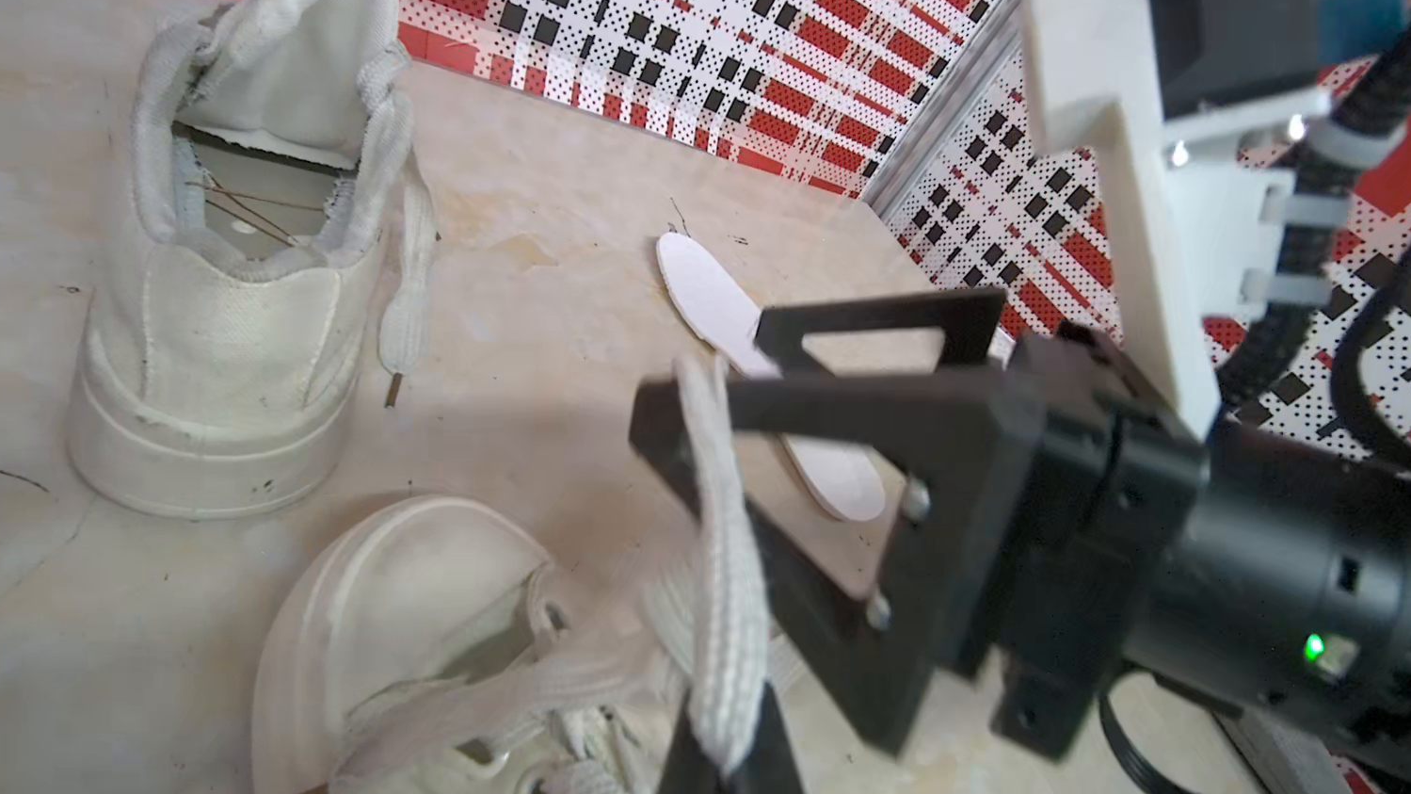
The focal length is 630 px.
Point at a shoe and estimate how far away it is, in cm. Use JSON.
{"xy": [271, 119], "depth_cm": 27.9}
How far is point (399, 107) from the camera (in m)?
0.24
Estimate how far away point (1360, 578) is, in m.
0.12
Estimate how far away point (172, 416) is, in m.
0.18
